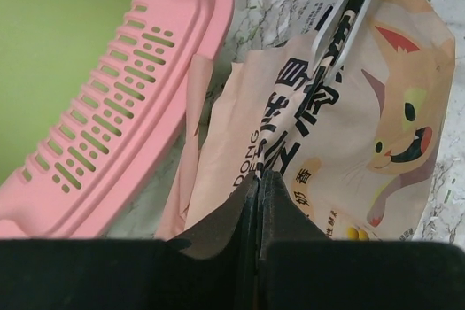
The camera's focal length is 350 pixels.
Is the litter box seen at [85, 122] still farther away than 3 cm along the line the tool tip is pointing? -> Yes
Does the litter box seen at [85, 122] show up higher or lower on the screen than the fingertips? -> In the photo, the litter box seen at [85, 122] appears higher than the fingertips.
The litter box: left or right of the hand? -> Going by the photo, left.
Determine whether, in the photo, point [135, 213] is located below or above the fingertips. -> Point [135, 213] appears below the fingertips in the photo.
